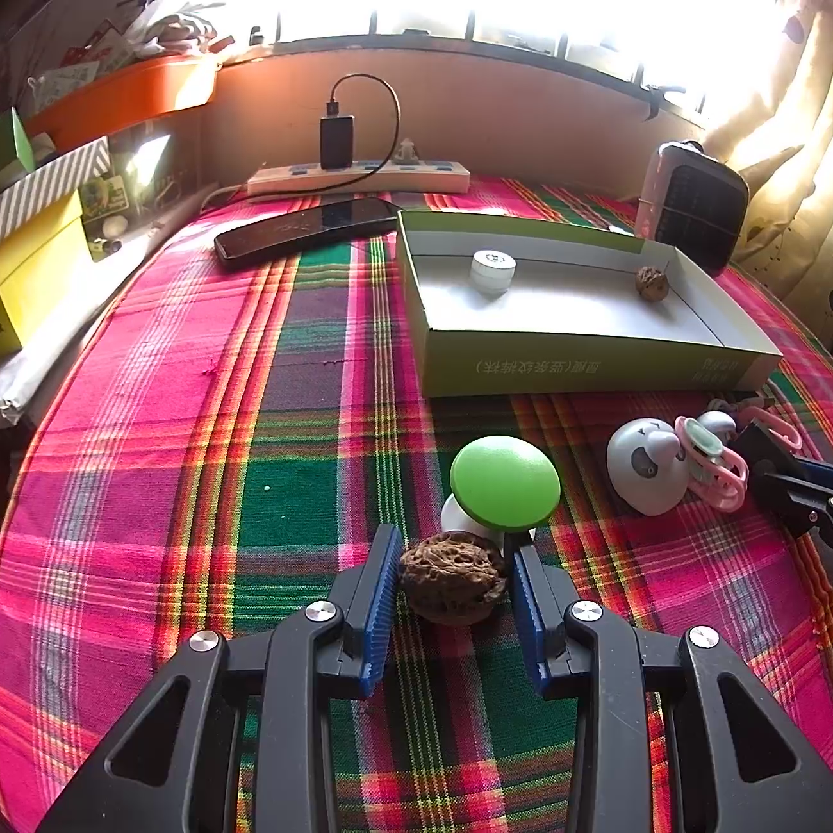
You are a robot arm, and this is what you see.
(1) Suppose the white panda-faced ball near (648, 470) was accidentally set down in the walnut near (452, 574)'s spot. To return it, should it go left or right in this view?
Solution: Right
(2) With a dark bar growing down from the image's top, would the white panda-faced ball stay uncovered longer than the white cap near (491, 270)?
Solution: Yes
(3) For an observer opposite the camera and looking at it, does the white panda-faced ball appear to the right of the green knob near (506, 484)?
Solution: No
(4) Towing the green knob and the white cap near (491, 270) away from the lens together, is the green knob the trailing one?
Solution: Yes
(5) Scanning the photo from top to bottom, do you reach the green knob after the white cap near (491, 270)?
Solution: Yes
